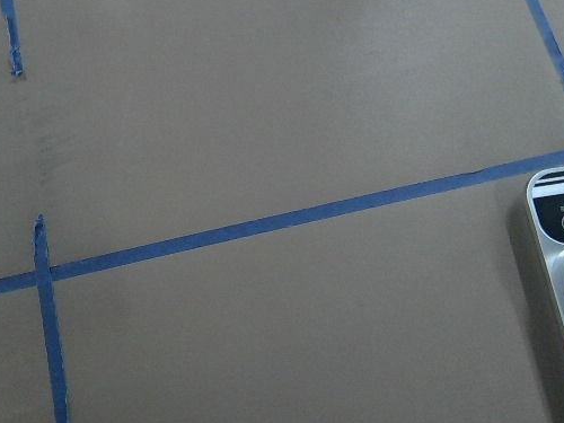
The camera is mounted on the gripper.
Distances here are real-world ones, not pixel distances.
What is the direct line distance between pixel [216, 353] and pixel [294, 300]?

around 6.2 cm

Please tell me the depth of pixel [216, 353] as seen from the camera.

around 34.3 cm

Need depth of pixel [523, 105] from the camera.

around 39.6 cm

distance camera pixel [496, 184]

around 38.1 cm

